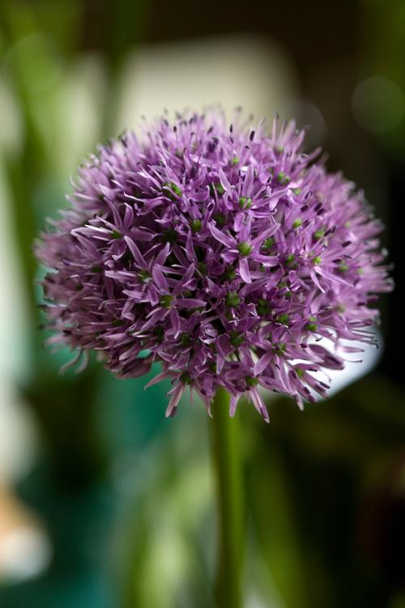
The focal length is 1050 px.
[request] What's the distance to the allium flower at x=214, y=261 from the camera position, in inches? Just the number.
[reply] 11.1
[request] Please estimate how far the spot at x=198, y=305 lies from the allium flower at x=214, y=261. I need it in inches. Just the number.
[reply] 0.5
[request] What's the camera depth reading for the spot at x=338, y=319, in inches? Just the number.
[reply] 11.6
